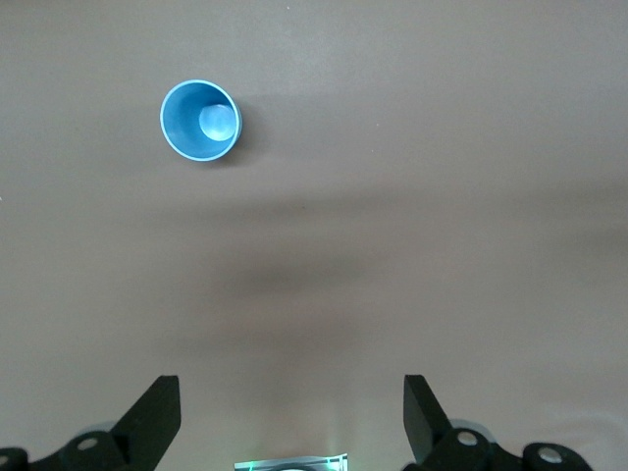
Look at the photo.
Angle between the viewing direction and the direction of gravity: 18 degrees
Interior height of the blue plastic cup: 81 millimetres
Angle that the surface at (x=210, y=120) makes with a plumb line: 86 degrees
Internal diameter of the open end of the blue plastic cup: 76 millimetres
